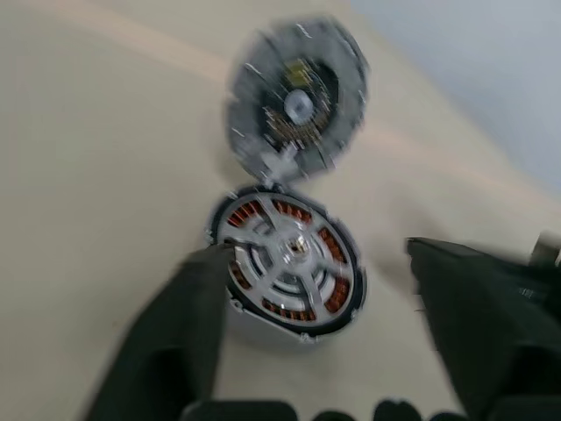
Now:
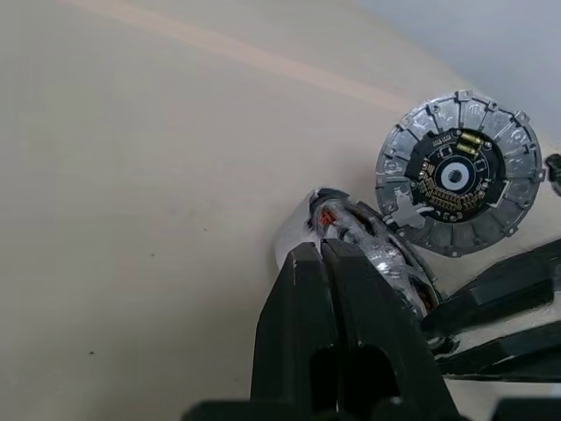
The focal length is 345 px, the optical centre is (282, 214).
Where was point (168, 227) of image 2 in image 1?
[105, 305]
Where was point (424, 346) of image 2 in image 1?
on the gripper
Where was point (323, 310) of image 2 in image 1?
on the gripper
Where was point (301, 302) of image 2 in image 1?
on the gripper
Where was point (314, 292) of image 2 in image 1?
on the gripper
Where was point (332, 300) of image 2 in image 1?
on the gripper
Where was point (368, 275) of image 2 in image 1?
on the gripper
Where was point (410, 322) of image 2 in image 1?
on the gripper
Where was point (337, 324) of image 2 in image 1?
on the gripper
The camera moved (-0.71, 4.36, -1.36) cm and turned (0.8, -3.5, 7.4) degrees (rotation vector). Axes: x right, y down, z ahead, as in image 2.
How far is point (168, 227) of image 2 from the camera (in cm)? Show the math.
In image 1: (105, 305)
Lens distortion: small
Corrected for the turn = (105, 305) rotated by (-0.8, 3.5, -7.4) degrees = (143, 328)
Disparity in y = 328 - 227 = 101 px
Pixels from centre = 328 - 214 = 114 px
Depth = (focal length * move down - pixels from centre * move ahead) / disparity = (345 * 4.36 - 114 * (-1.36)) / 101 = (1504.2 - (-155.04)) / 101 = 1659.24 / 101 = 16.4 cm
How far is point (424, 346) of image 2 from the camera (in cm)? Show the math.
In image 1: it moves with the camera, so can't triangulate
Estimated depth: about 6.2 cm
